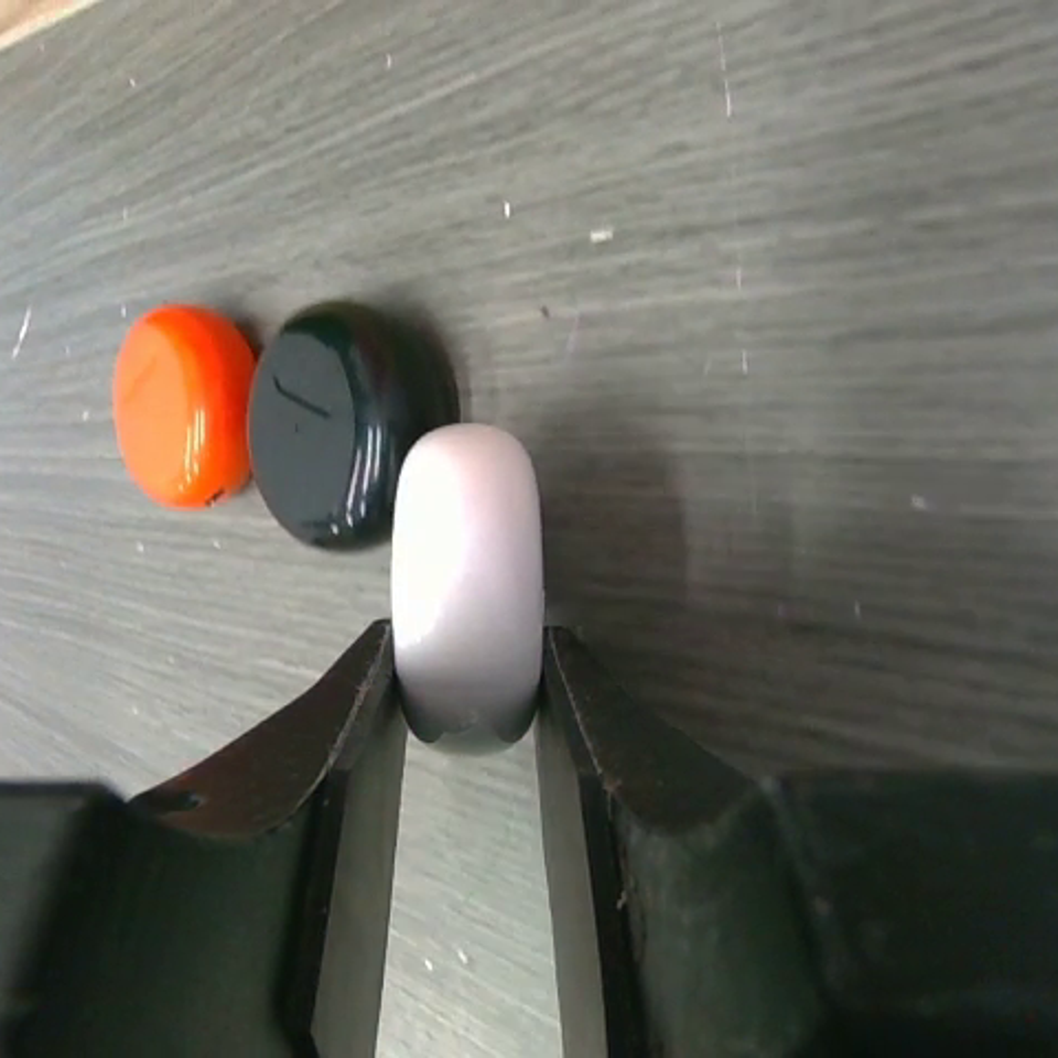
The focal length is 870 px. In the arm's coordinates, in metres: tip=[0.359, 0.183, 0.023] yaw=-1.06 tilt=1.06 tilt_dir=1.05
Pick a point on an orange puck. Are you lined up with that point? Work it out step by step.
Orange puck: pixel (184, 364)
Going straight down, the gripper lands at: (516, 635)
Error right in the image: about -0.079 m
Error up in the image: about 0.056 m
Image right, in the arm's axes = (cos(yaw), sin(yaw)) = (cos(-1.06), sin(-1.06)) = (0.489, -0.872)
Image up, in the arm's axes = (-sin(yaw), cos(yaw)) = (0.872, 0.489)
Move = error right * image right + error up * image up = -0.079 * (0.489, -0.872) + 0.056 * (0.872, 0.489) = (0.010, 0.096) m
Goal = tip + move = (0.359, 0.183) + (0.010, 0.096) = (0.369, 0.279) m
Length of the move = sqrt(0.010^2 + 0.096^2) = 0.097 m
Lined up (within 0.02 m)? 0.097 >= 0.02, so no
